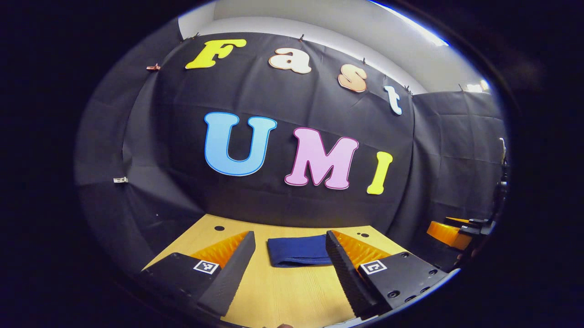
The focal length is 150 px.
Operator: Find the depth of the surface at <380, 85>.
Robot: 736 millimetres
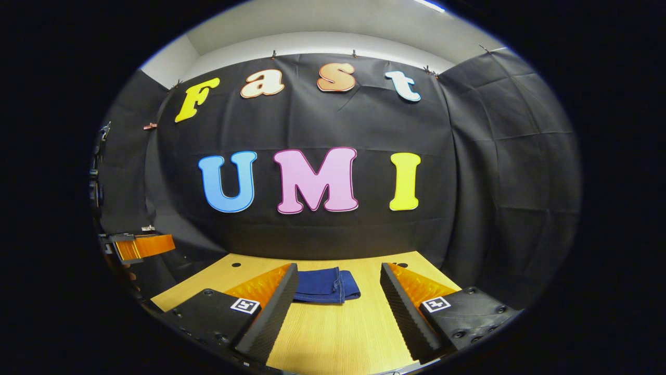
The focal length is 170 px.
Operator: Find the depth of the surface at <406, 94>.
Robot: 569 millimetres
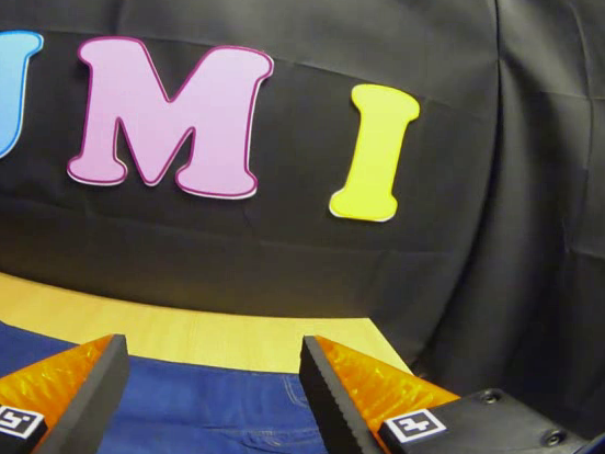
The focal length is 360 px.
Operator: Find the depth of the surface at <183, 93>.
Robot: 504 millimetres
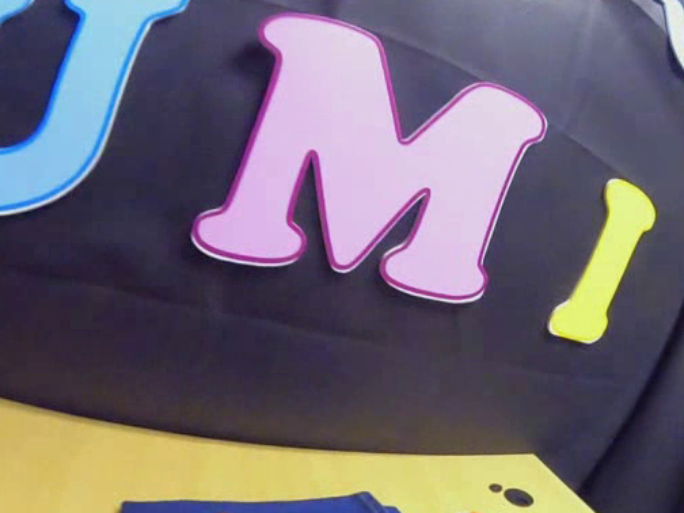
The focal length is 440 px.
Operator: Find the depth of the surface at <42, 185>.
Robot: 354 millimetres
